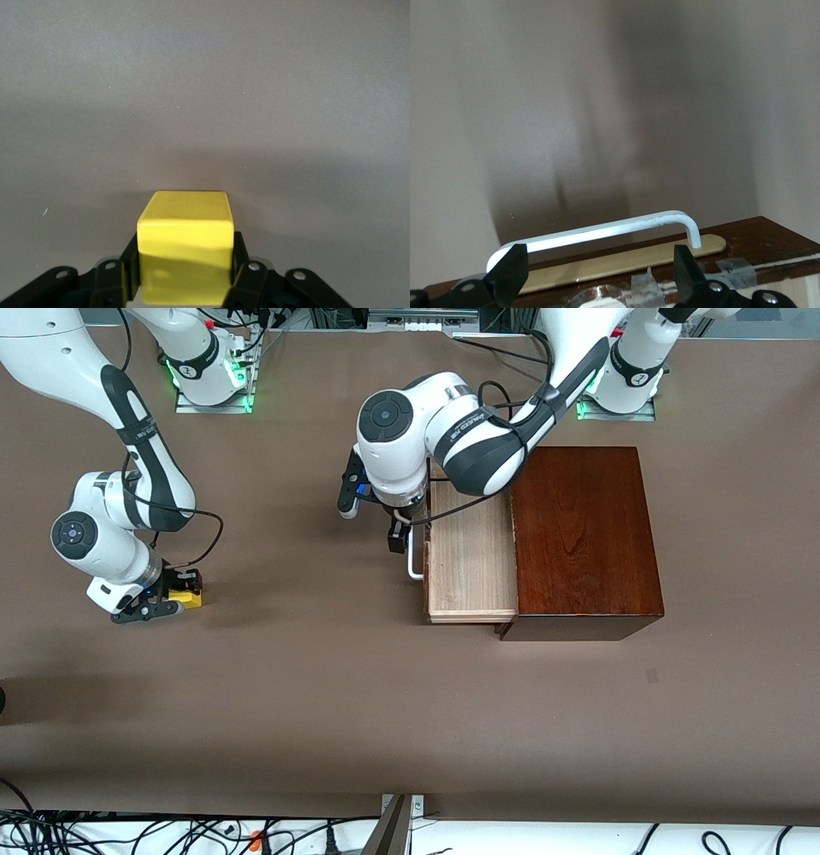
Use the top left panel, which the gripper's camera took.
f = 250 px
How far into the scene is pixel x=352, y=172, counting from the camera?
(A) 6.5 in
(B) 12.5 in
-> (A)
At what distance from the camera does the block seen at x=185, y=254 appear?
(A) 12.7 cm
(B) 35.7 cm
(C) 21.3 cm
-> (A)
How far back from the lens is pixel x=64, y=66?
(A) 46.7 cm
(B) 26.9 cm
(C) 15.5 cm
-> (C)
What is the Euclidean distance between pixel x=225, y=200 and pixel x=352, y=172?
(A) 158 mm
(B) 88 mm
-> (B)
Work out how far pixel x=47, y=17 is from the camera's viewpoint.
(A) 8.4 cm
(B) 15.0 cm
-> (B)
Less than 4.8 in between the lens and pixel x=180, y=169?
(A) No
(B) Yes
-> (A)
